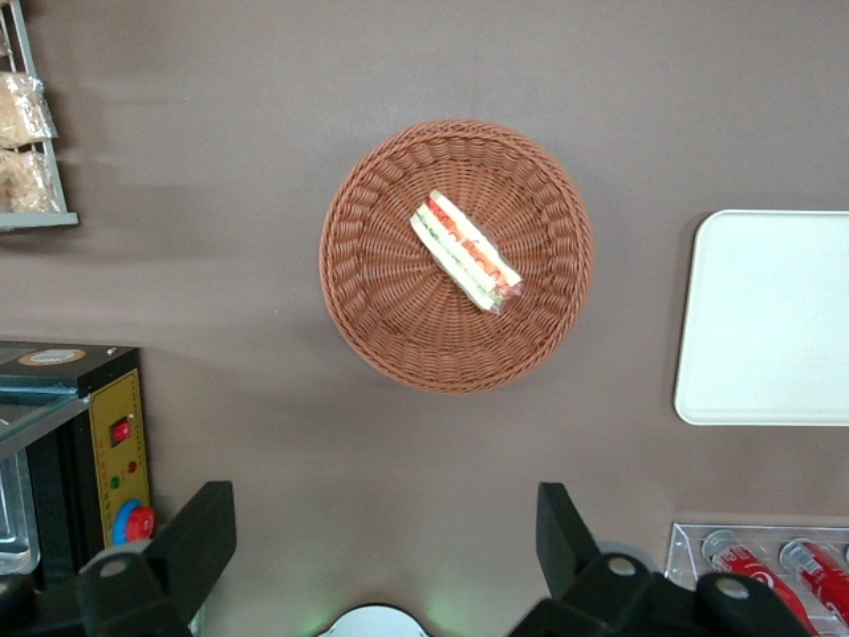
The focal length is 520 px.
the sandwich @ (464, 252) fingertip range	14.7 inches
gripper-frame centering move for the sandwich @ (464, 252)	right 2.0 inches, up 2.6 inches
